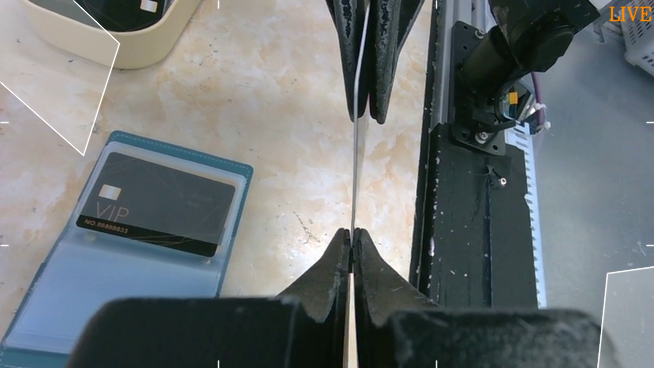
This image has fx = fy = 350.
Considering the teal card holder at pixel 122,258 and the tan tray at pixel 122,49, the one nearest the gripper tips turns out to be the teal card holder.
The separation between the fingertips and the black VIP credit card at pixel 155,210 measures 15.7 cm.
